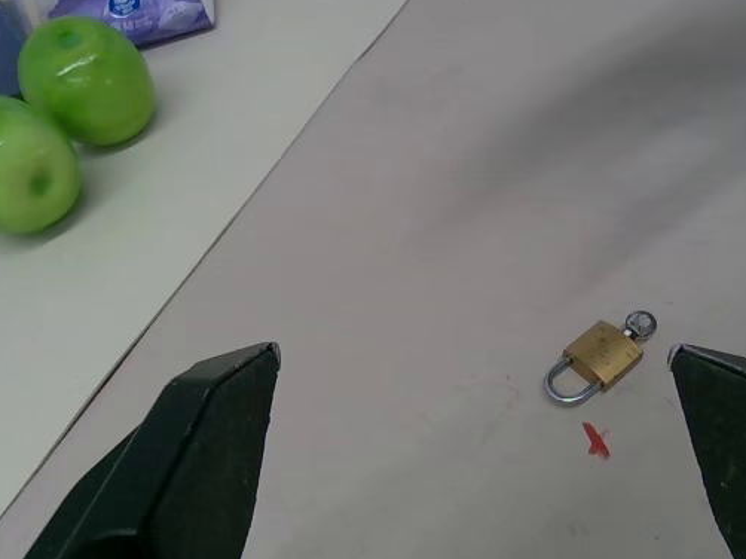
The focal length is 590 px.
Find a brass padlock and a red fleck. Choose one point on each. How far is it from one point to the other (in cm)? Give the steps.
Brass padlock: at (607, 351), depth ≈ 22.6 cm
Red fleck: at (599, 448), depth ≈ 20.8 cm
Difference across the image ≈ 3.5 cm
Depth difference = 22.6 - 20.8 = 1.8 cm
Total distance = sqrt(difference across the image^2 + depth difference^2) = sqrt(3.5^2 + 1.8^2) = 3.9 cm
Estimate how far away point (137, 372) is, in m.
0.259
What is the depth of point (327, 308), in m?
0.264
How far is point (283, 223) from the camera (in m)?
0.305
